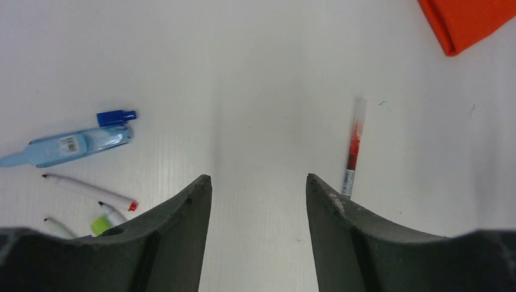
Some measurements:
Sideways, where's the green-ended pen at pixel (x=104, y=221) compared to the fingertips? In centimetres, please.
left by 14.9 cm

If we only count the gripper's forward direction, how far is the pale blue pen at pixel (x=79, y=145) from the fingertips? In centimetres, please.
roughly 7.3 cm

What is the projected distance from the fingertips to the green-ended pen at pixel (x=104, y=221) along the approach direction? In centimetres, please.
roughly 2.5 cm

Compared with the jaws, is the pale blue pen at pixel (x=79, y=145) on the left or the right?
left

If the gripper moves 4.6 cm in the direction it points, is it still short of the dark blue cap, or not?
yes

